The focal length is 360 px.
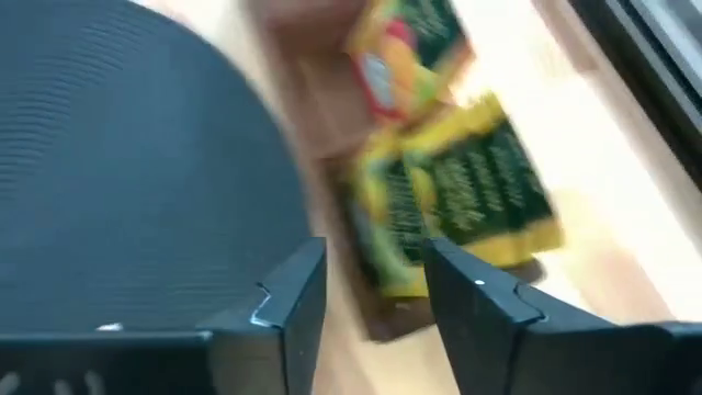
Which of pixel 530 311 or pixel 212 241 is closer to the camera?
pixel 530 311

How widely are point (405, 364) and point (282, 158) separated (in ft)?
0.425

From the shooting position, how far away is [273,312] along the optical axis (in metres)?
0.063

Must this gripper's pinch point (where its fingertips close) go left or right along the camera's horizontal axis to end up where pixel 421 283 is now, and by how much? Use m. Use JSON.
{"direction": "right", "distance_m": 0.020}

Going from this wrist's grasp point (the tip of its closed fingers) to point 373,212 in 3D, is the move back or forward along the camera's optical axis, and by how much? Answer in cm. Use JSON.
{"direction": "forward", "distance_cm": 5.2}

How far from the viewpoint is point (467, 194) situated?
140mm

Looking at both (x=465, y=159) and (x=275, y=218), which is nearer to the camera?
(x=465, y=159)

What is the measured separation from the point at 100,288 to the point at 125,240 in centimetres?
2.8

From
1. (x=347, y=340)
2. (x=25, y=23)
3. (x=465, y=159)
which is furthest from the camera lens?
(x=25, y=23)

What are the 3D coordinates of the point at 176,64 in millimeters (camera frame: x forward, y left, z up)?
(222, 108, 83)

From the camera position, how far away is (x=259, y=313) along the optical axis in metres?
0.062

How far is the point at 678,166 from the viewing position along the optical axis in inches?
7.94

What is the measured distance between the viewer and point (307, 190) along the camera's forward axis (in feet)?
0.664

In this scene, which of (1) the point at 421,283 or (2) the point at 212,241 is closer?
(1) the point at 421,283

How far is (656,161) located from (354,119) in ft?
0.571

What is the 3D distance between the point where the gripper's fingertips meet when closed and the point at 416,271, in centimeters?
4.6

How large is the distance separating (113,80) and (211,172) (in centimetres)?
9.0

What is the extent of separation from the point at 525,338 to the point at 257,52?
0.218 meters

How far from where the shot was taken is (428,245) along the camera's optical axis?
0.106 meters

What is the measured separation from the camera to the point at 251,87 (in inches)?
8.55

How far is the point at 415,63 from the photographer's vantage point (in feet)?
0.540

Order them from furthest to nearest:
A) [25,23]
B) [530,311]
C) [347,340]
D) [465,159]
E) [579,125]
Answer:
[25,23] → [579,125] → [347,340] → [465,159] → [530,311]

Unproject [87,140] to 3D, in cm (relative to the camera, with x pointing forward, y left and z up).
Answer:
(21.2, 15.6, 3.4)

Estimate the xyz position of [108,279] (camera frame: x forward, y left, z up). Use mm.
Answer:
(194, 131, -44)

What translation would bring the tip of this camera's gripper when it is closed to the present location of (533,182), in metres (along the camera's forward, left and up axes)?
(0.019, -0.056, 0.024)

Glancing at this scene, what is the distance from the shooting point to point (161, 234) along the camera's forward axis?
19.9cm
